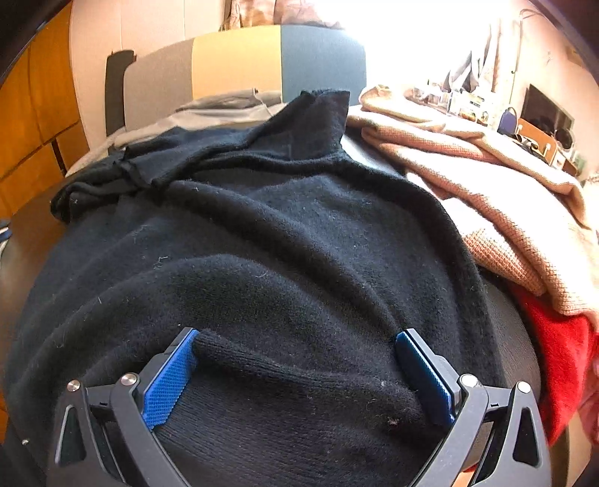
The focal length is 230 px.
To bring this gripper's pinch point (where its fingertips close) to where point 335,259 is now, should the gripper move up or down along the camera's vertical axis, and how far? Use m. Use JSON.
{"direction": "up", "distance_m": 0.037}

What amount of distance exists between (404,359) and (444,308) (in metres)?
0.043

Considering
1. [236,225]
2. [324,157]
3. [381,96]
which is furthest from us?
[381,96]

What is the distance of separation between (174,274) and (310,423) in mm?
100

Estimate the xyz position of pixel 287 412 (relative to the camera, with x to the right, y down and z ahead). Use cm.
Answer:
(-0.5, 6.1, 7.8)

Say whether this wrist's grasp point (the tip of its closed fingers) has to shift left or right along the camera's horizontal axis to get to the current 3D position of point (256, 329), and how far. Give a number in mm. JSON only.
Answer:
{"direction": "left", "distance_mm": 22}

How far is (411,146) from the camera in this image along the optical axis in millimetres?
267

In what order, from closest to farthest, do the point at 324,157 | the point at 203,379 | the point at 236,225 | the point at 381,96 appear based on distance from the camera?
1. the point at 203,379
2. the point at 236,225
3. the point at 324,157
4. the point at 381,96

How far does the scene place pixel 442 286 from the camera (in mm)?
120

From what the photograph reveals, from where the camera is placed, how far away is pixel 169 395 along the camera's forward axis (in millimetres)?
67

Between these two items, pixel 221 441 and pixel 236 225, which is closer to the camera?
pixel 221 441

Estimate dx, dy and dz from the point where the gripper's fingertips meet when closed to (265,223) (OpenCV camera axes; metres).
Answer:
(-0.021, -0.059, 0.006)

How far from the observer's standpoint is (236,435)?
0.223ft

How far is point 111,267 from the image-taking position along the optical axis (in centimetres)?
12.5

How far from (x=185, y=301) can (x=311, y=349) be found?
68 mm

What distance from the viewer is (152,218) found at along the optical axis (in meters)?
0.161

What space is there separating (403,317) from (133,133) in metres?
1.054

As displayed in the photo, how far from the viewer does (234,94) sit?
0.661 m

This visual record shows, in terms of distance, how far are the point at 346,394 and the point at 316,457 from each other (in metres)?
0.029

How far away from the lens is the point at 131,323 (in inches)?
3.78

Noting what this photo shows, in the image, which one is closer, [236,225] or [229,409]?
[229,409]

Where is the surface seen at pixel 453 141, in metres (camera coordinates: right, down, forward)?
(0.208, -0.162, 0.228)

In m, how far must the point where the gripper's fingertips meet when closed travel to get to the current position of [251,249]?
0.054

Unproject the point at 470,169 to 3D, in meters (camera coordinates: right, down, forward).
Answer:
(0.188, -0.100, 0.185)

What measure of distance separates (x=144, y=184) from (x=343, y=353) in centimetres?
23.1

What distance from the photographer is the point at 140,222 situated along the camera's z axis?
0.162 metres
